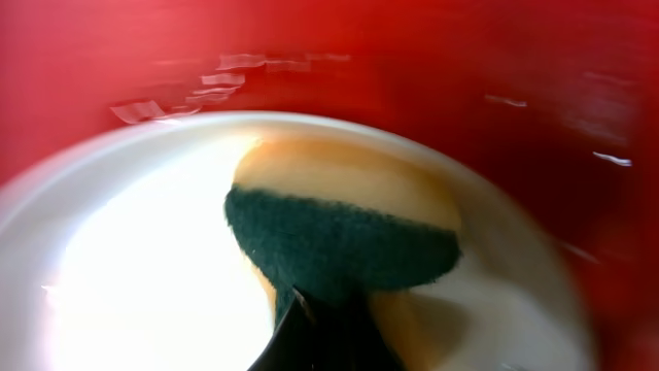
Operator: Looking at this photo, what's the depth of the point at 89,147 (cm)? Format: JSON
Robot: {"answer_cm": 9.1}
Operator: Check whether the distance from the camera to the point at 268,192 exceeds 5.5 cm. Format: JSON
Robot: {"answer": true}
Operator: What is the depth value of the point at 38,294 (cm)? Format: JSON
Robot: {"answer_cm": 10.3}
